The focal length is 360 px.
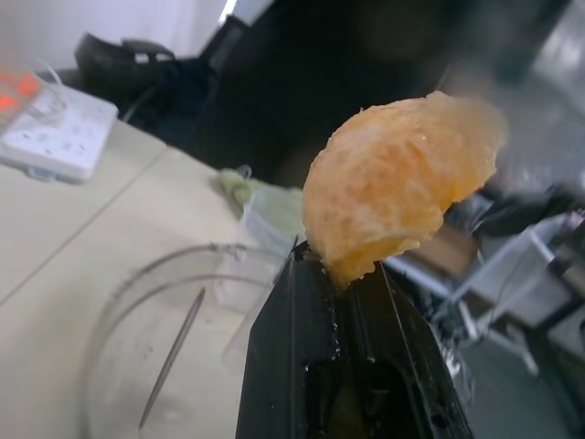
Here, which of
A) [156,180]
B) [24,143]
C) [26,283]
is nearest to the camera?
[26,283]

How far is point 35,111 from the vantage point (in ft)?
1.416

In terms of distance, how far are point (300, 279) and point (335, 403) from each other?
0.023 m

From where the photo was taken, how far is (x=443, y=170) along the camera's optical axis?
6.8cm

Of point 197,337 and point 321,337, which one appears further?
point 197,337

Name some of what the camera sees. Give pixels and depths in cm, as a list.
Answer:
- wet segments (402,183): 6.7 cm

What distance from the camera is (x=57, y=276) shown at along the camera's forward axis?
309mm

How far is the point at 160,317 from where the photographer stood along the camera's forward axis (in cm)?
32.3

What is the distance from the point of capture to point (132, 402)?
25.8 centimetres

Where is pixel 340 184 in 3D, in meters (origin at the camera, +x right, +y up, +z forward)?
(0.009, 0.007, 0.069)

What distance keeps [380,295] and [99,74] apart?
0.996 metres

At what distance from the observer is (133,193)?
1.463 feet

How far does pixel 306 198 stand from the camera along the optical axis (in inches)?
3.01

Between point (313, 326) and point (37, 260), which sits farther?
point (37, 260)

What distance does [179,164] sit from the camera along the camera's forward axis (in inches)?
21.86

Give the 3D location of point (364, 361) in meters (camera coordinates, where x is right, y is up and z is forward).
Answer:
(0.012, -0.024, 0.060)

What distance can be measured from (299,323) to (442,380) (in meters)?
0.026

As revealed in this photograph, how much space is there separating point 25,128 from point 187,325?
0.959 feet
